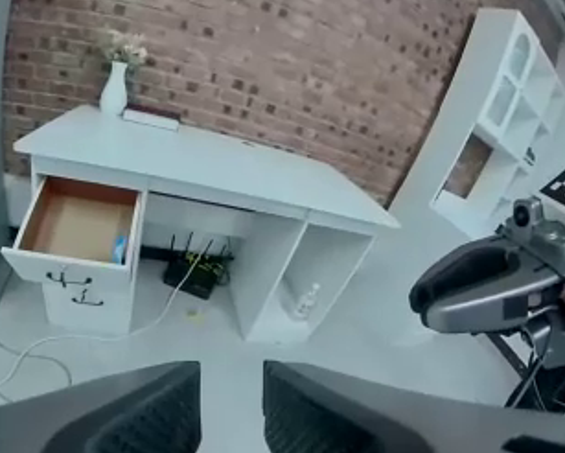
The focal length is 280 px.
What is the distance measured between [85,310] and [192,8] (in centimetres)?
136.1

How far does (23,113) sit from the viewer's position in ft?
2.972

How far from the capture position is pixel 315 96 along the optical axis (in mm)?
1412

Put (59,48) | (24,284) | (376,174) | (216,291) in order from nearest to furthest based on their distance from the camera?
(59,48) < (24,284) < (216,291) < (376,174)

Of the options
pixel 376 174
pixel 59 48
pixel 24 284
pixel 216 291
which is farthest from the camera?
pixel 376 174

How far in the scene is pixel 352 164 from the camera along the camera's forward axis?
5.692 feet

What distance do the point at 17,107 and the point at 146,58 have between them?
66.0 centimetres

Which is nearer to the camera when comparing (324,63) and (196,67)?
(196,67)

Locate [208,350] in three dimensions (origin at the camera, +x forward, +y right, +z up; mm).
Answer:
(1190, -329, -579)

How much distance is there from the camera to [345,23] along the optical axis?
125.0 cm

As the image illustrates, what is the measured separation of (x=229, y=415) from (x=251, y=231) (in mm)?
877

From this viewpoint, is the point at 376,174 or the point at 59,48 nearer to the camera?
the point at 59,48

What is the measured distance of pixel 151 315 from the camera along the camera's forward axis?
1.210m

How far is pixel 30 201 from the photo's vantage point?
3.632 feet

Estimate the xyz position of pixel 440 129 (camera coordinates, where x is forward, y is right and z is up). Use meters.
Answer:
(1.657, 1.016, 0.608)

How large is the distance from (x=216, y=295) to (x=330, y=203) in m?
0.863

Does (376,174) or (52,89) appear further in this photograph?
(376,174)

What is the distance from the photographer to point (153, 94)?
1.116m

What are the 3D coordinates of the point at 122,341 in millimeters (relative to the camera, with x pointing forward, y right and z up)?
(1033, -685, -508)

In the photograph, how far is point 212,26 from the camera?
105.6 centimetres

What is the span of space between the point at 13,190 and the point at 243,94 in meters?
1.298

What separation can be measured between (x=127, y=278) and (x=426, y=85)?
1937 millimetres

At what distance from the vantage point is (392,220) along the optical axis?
3.689 ft
